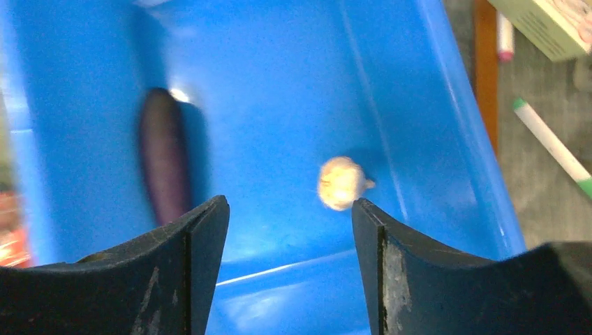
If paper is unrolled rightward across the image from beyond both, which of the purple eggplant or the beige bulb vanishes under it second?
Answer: the beige bulb
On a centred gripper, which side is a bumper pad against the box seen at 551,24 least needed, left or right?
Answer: left
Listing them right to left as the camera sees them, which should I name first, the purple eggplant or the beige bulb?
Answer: the beige bulb
